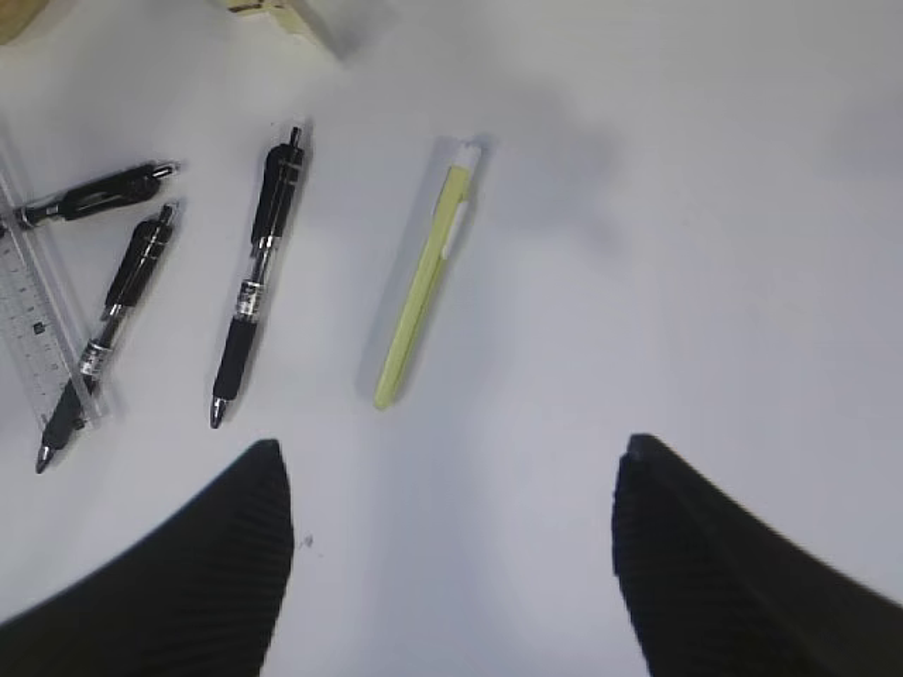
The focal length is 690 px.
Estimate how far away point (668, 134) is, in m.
0.307
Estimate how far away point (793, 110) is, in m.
0.300
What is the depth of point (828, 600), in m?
0.071
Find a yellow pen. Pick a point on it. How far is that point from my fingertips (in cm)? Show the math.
Where the fingertips would meet: pixel (447, 456), depth ≈ 12.1 cm
Yellow pen: pixel (449, 212), depth ≈ 30.9 cm
Forward = object depth − fingertip depth = 30.9 − 12.1 = 18.8 cm
Right of the fingertips ≈ -0.1 cm
Down from the fingertips ≈ -7.0 cm
Distance = √(forward² + right² + down²) = √(18.8² + (-0.1)² + (-7.0)²) = 20.1 cm
